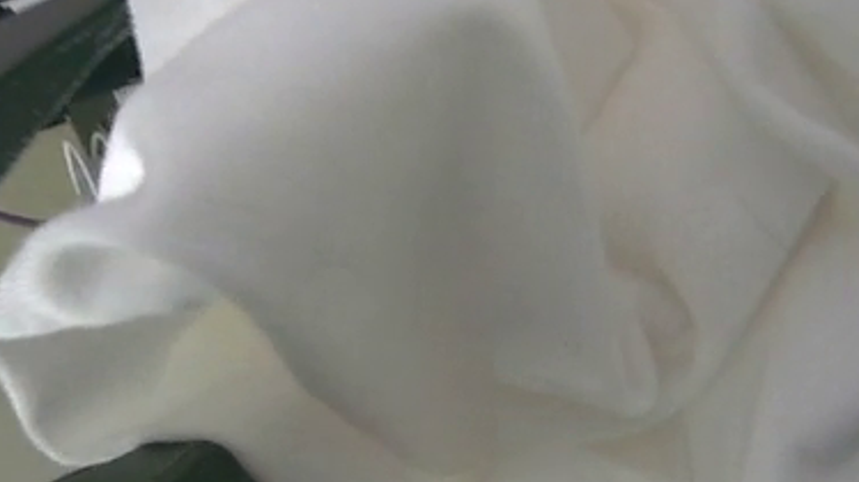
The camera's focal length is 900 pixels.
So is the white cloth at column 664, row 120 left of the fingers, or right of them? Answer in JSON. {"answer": "right"}
